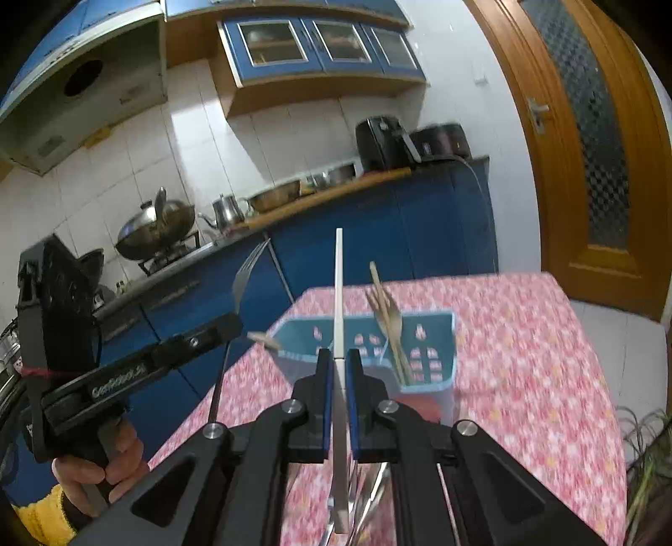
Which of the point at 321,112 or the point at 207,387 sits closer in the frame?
the point at 207,387

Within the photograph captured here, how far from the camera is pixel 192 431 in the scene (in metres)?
0.308

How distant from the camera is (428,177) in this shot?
0.910 meters

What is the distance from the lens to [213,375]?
63.5cm

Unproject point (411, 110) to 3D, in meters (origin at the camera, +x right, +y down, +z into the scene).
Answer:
(0.476, -1.163, 1.295)

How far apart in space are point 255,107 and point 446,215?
3.259 feet

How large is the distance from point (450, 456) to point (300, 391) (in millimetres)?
59

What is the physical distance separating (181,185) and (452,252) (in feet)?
4.038

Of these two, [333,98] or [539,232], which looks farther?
[333,98]

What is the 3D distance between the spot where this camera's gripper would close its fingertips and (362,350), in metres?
0.161

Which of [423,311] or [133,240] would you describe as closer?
[423,311]

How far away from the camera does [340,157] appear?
4.089 feet

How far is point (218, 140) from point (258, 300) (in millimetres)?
808

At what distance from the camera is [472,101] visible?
959mm

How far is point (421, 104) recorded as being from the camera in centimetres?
121.7

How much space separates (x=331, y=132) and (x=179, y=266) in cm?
108.5

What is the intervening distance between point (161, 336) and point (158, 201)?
33.3 cm

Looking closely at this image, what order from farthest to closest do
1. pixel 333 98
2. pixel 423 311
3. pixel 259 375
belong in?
pixel 333 98 > pixel 259 375 > pixel 423 311

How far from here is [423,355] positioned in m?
0.253

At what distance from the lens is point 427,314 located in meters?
0.228

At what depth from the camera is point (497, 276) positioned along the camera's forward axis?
0.433 m

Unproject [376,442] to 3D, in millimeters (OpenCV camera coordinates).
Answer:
(12, 46, 69)

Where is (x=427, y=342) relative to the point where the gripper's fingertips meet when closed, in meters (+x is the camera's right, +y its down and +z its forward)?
(0.089, 0.013, 0.114)

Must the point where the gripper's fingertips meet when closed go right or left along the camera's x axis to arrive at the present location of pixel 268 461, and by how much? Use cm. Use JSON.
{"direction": "left", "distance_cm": 1.9}

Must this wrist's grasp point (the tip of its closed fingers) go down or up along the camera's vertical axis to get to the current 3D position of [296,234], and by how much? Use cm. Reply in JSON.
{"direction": "up", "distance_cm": 19.5}

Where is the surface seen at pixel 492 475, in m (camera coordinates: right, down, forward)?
(0.045, 0.053, 0.050)

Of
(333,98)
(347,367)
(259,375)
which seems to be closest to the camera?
(347,367)
